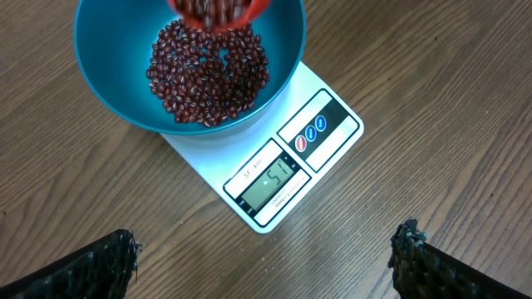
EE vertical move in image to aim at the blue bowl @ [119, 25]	up
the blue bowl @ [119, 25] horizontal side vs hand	left
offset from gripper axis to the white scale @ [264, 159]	0.2 cm left, 5.0 cm down
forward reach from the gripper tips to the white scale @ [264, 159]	15.9 cm
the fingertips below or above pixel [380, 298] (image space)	above
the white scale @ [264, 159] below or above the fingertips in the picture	above
